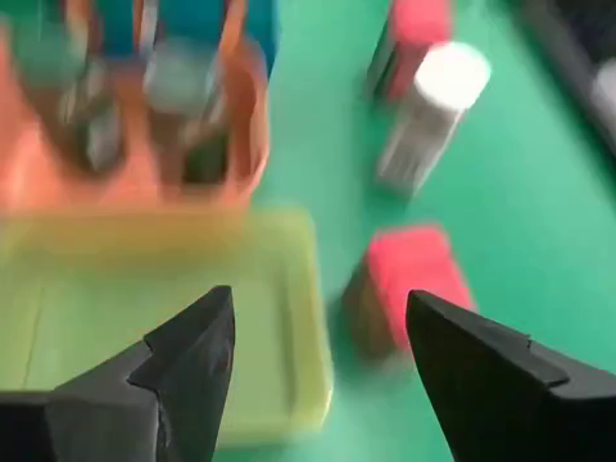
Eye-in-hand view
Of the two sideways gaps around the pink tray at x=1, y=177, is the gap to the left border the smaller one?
Yes.
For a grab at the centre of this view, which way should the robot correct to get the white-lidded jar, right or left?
Right.
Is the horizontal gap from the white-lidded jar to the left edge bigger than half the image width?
Yes.
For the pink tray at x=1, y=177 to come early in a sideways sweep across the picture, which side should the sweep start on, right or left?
Left.
